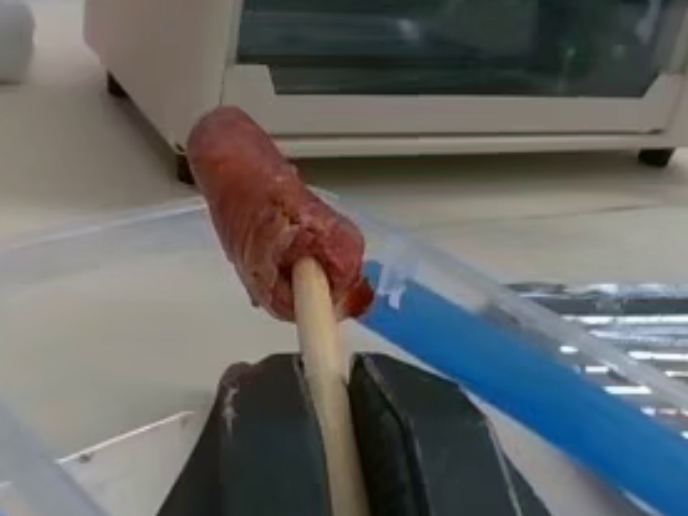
Estimate the depth separation of the sausage @ (260, 208) relative to the surface at (479, 504). Answer in m. Number only. 0.063
Estimate the depth separation of the surface at (253, 48) relative to the surface at (502, 474). Answer in m. Number only. 0.363
Estimate the depth separation of the surface at (604, 123) relative to the surface at (377, 395). Answer in m. Number only. 0.454
